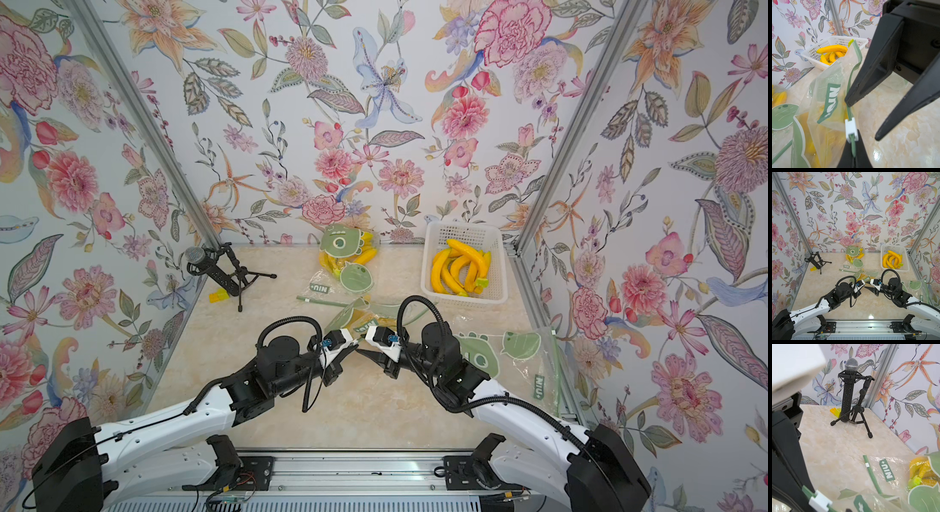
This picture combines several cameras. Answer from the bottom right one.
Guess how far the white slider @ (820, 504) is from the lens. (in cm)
10.0
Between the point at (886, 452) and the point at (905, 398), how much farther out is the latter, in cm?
15.5
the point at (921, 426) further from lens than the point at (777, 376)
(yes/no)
yes
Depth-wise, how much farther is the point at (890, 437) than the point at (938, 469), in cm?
23.3
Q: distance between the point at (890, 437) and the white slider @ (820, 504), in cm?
63.1
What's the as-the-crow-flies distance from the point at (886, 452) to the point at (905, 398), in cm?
28.3
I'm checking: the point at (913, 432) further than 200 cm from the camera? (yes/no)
no
